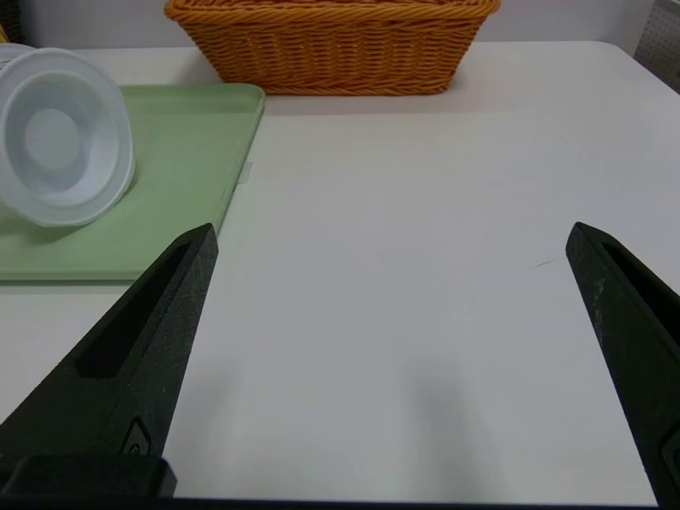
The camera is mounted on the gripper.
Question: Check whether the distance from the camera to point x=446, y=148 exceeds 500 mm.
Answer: no

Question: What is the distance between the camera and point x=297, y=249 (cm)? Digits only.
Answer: 28.2

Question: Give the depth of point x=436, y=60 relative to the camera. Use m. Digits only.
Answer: 0.416

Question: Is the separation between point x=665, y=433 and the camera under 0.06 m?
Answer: no

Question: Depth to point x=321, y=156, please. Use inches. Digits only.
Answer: 14.4

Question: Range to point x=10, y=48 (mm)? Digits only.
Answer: 264

